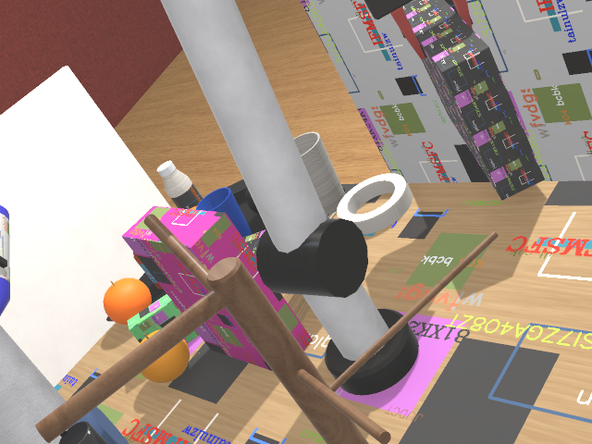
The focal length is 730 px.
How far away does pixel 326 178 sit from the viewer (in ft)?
3.586

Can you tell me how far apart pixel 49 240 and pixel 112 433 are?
34.90 inches

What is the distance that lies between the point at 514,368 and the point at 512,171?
0.270 metres

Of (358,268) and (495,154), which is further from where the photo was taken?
(495,154)

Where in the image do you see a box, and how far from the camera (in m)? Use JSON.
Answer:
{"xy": [474, 95], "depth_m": 0.826}

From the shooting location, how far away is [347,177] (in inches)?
111.99

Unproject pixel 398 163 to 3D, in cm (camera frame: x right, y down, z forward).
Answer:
(22.9, -13.2, 163.6)

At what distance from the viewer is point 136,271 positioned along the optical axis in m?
1.603

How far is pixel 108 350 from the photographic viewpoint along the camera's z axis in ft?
3.724

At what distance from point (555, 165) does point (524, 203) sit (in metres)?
0.514

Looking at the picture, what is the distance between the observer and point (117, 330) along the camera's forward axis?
1170 millimetres

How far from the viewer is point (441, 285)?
53.3 cm

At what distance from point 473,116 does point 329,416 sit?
0.461 metres

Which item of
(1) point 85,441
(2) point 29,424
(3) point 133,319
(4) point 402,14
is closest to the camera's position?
(1) point 85,441

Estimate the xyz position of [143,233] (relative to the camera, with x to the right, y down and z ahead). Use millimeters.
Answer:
(-181, 14, 869)

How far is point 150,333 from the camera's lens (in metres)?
1.013

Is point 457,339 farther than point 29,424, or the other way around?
point 457,339

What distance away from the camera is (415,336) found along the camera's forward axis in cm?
80.5
